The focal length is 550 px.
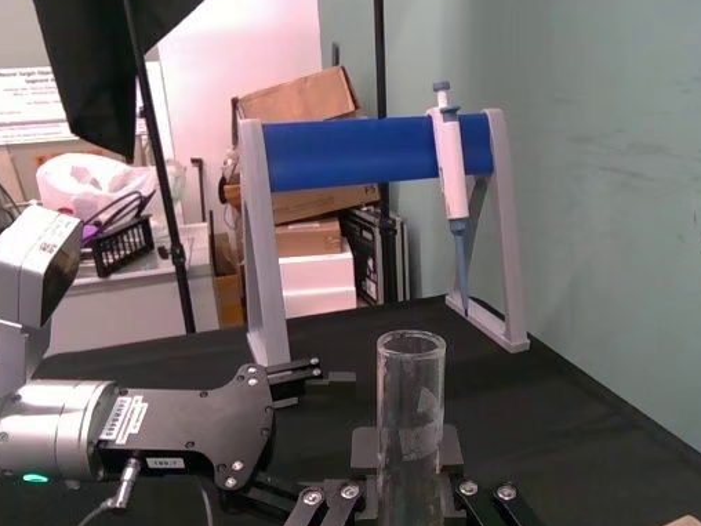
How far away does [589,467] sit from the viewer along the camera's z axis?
0.44 m

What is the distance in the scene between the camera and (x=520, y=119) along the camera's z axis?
108.8 centimetres

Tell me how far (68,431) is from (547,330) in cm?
98.8

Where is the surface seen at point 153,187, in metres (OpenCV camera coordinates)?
(-0.464, -0.180, 1.300)

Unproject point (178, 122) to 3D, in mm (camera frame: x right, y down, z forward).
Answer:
(-781, -643, 2490)

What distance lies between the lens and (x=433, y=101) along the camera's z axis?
1.45 m

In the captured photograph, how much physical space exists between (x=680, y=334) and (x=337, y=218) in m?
1.24

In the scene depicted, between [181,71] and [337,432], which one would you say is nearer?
[337,432]

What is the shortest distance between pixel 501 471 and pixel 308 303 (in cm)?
135.3

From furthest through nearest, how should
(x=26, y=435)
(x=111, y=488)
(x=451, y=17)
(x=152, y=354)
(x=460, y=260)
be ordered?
1. (x=451, y=17)
2. (x=152, y=354)
3. (x=460, y=260)
4. (x=111, y=488)
5. (x=26, y=435)

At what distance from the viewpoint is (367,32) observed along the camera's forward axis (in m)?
1.89

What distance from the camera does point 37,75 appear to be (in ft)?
7.87

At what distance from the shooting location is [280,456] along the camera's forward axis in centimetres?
48.5

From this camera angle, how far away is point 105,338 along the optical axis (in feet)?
3.92

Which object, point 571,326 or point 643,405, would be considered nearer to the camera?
point 643,405

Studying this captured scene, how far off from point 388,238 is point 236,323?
4.125 feet

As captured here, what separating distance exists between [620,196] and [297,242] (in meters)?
1.11

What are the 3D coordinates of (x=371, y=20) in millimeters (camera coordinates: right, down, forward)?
(74, -836, 1844)

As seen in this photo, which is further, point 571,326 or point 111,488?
point 571,326

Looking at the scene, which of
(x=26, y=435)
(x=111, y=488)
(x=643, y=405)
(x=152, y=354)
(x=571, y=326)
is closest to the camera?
(x=26, y=435)

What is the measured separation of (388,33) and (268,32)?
95.9 cm

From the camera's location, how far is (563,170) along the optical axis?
0.98 m

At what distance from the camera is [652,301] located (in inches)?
32.67
